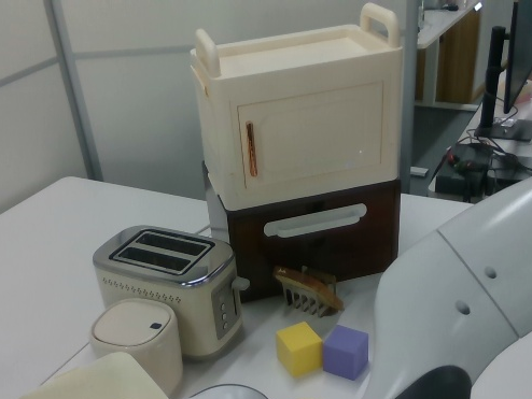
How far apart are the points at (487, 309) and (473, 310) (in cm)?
1.0
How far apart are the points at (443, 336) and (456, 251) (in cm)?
6.6
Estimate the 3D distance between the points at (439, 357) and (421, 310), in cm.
3.8
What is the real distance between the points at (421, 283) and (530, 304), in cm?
8.0
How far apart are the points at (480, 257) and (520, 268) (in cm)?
2.9
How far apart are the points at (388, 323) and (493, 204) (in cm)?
12.2
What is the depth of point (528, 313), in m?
0.49
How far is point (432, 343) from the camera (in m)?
0.48
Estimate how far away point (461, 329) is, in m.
0.48
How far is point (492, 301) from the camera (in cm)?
48.5
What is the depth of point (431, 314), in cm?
48.8
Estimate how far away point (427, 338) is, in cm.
48.3
